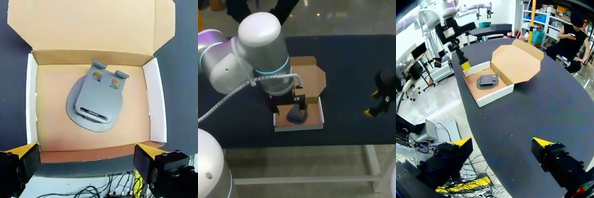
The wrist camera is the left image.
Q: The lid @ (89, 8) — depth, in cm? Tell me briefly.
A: Close to 16.2 centimeters.
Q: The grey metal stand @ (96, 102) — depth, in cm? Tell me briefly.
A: Close to 19.0 centimeters.
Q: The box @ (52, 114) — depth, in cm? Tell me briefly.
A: Close to 19.9 centimeters.
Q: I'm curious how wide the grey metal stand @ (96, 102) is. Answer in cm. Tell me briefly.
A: That'd be about 8.0 centimeters.
